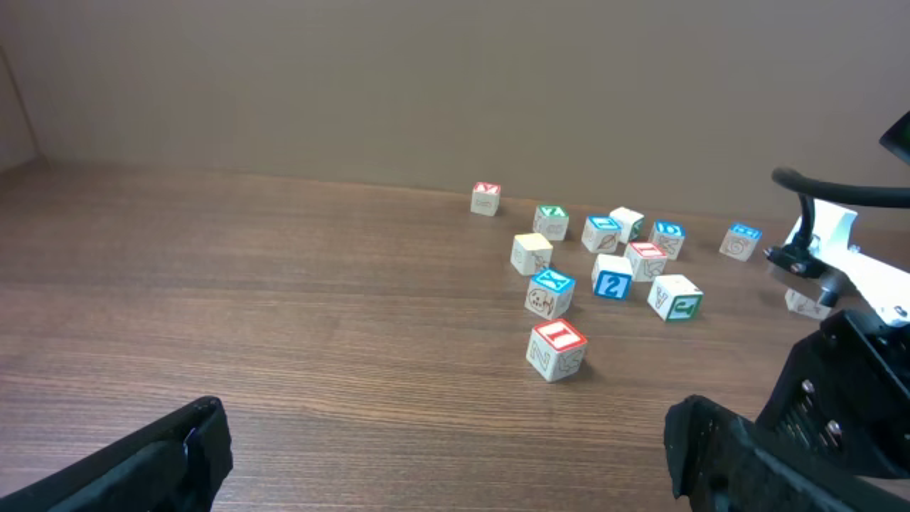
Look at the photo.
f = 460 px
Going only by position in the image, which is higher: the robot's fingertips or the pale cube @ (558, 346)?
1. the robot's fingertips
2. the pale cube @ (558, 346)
2. the pale cube @ (558, 346)
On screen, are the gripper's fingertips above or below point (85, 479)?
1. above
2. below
1. above
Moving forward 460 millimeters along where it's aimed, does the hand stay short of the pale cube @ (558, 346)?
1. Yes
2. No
2. No
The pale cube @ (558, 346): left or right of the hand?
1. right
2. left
1. right
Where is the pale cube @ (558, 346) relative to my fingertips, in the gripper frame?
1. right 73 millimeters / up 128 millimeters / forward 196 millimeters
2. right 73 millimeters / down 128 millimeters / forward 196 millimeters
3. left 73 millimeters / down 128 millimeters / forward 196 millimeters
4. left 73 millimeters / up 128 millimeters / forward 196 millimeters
2. right 73 millimeters / down 128 millimeters / forward 196 millimeters
